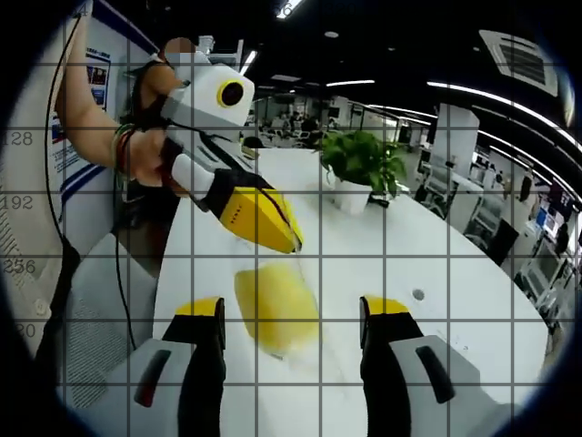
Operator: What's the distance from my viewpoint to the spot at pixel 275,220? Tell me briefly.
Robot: Somewhere near 11.0 centimeters.
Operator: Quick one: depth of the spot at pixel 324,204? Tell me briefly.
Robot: Depth: 78.3 centimeters.
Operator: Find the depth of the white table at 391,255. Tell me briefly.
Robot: 52.5 centimeters from the camera.
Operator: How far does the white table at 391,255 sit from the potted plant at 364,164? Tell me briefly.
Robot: Approximately 31.2 centimeters.
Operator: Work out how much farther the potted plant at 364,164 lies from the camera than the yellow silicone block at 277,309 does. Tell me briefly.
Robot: 48.1 centimeters.
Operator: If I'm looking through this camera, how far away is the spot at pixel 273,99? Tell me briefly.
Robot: The depth is 522.9 centimeters.
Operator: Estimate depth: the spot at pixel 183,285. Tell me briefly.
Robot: That's 35.9 centimeters.
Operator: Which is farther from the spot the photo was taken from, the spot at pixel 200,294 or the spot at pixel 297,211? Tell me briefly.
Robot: It would be the spot at pixel 297,211.
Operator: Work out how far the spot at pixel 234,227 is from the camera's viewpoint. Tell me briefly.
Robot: Estimated at 11.3 centimeters.
